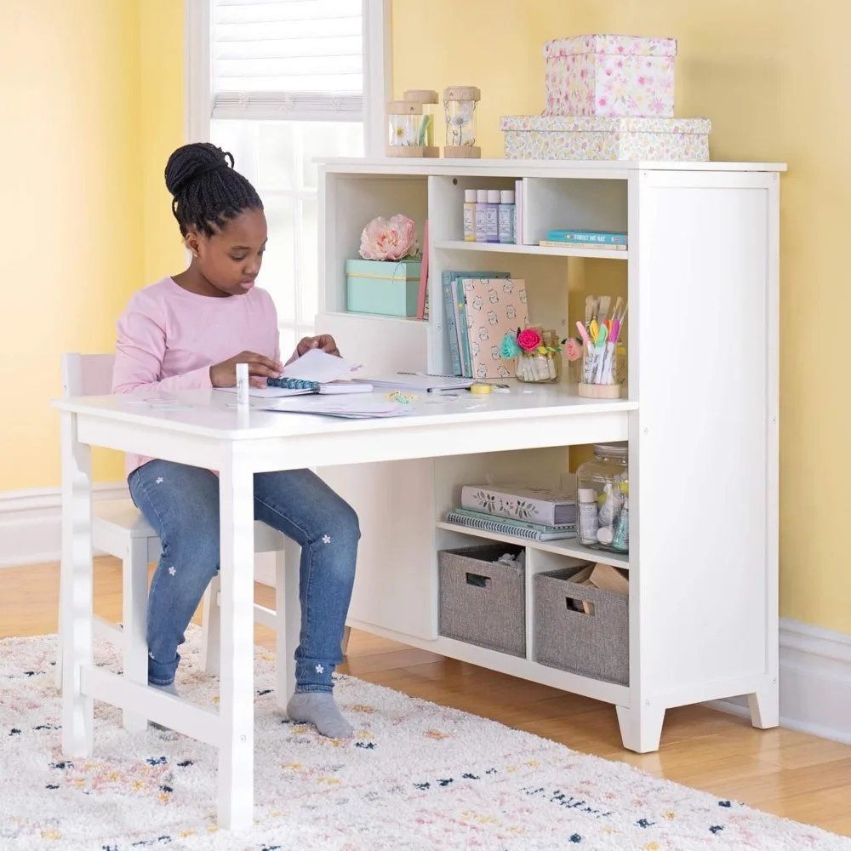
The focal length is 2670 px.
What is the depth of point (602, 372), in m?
4.79
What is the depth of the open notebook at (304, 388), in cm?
471.4
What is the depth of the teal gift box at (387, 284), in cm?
577.5
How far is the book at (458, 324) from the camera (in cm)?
538.6
